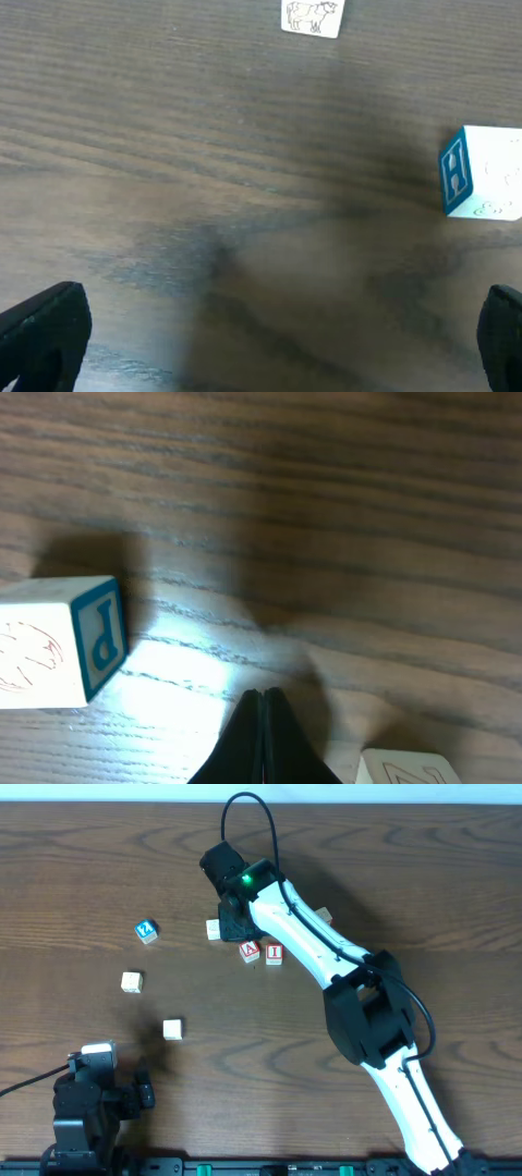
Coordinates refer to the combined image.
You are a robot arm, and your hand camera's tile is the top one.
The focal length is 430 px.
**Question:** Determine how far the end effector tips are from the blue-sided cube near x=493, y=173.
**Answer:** 4.4 in

